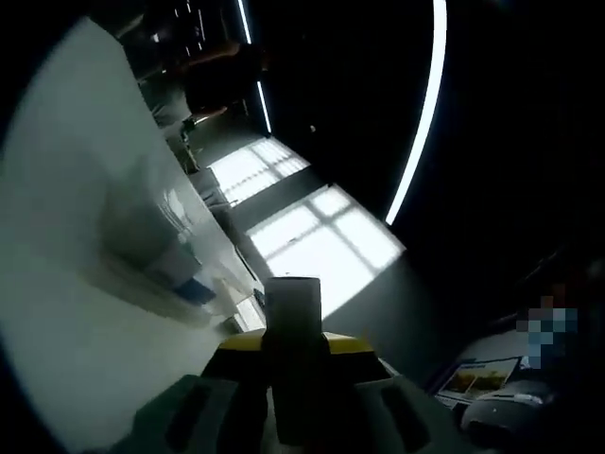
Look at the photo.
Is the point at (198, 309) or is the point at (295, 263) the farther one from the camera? The point at (295, 263).
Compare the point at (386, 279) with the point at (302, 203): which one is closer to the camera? The point at (386, 279).
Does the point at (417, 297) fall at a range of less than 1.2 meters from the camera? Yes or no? No.
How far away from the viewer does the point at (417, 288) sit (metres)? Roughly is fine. Roughly 2.2 meters.
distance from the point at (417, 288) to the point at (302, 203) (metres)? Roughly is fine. Roughly 2.1 meters.
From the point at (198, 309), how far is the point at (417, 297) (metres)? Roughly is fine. Roughly 2.6 meters.
